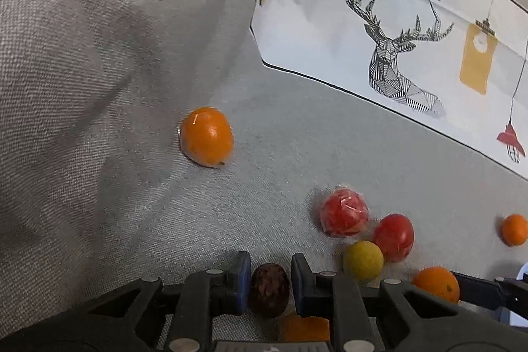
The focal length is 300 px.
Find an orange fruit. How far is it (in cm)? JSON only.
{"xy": [205, 131], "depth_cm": 19.6}
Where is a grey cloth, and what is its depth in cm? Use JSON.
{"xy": [99, 32], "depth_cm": 8.9}
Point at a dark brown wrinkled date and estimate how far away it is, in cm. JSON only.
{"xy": [269, 280], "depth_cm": 13.5}
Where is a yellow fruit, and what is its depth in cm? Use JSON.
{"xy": [362, 260], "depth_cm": 17.4}
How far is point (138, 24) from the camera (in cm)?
10.9
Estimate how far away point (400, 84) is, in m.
0.360
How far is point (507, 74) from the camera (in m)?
0.357
